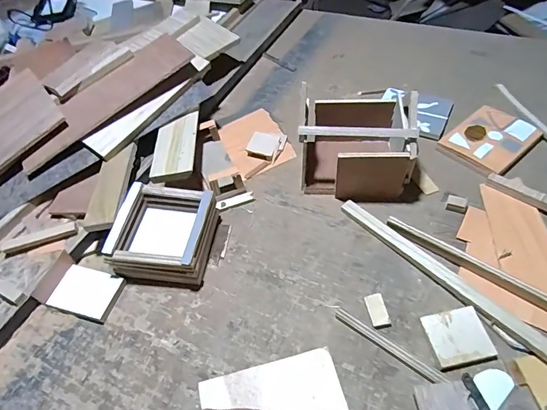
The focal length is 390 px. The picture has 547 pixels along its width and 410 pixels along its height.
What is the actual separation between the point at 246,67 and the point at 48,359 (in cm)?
74.8

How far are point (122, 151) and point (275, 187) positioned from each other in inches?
11.37

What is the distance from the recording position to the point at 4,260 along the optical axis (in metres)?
0.644

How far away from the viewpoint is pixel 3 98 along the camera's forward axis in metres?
0.841

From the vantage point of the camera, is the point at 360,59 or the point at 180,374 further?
the point at 360,59

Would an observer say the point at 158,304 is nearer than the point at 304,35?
Yes

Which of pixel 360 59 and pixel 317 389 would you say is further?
pixel 360 59

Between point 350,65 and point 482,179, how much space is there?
0.451 metres

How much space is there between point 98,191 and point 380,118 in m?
0.508

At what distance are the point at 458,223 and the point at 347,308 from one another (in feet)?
0.802

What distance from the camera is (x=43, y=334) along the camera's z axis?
58.4cm

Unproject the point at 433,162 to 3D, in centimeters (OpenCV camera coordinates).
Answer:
(30.5, -8.0, 74.4)

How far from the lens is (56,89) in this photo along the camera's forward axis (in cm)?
78.0

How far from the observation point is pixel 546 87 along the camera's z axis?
0.865 meters

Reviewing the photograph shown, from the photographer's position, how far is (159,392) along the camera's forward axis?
0.520 metres

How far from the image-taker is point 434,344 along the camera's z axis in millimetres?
523

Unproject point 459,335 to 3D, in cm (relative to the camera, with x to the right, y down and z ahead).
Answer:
(24.9, 17.5, 52.7)

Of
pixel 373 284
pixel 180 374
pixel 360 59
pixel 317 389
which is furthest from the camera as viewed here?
pixel 360 59

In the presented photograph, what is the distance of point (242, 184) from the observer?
71.6cm

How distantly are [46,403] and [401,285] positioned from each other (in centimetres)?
52.2

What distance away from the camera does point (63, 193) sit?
0.711 m

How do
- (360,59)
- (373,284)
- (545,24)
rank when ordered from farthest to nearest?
(545,24) → (360,59) → (373,284)

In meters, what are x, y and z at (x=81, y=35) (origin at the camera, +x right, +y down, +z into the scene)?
(-0.492, -0.435, 0.986)
